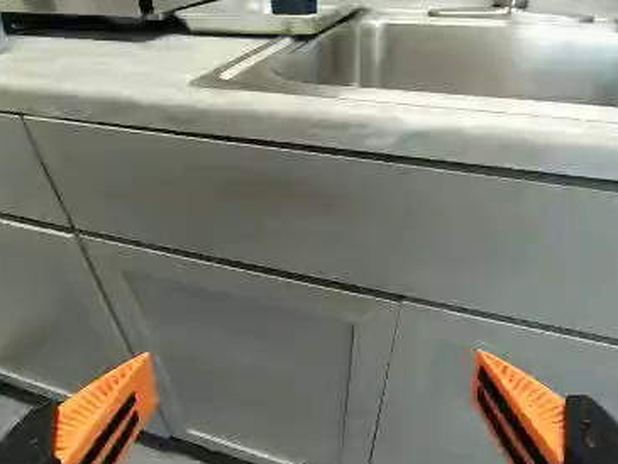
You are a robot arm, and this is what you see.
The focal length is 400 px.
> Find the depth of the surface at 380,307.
45.5 cm
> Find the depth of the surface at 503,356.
43.0 cm
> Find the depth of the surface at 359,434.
60.9 cm
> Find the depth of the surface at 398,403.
53.1 cm
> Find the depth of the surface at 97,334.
69.3 cm
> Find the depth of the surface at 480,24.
65.0 cm
